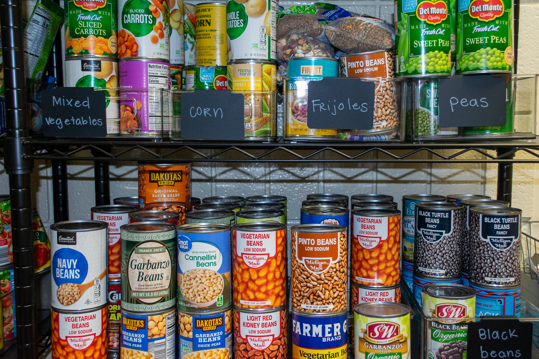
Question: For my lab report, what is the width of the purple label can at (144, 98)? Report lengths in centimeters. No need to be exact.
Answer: 6 centimeters

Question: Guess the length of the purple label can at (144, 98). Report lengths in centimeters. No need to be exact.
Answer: 11 centimeters

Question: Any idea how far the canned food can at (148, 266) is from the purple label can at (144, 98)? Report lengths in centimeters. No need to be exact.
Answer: 22 centimeters

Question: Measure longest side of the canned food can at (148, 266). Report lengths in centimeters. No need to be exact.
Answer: 12 centimeters

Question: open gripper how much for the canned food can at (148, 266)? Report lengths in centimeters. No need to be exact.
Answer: 7 centimeters

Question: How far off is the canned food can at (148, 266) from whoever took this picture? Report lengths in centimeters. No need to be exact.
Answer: 73 centimeters

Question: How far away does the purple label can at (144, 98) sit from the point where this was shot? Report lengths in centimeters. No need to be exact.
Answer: 76 centimeters

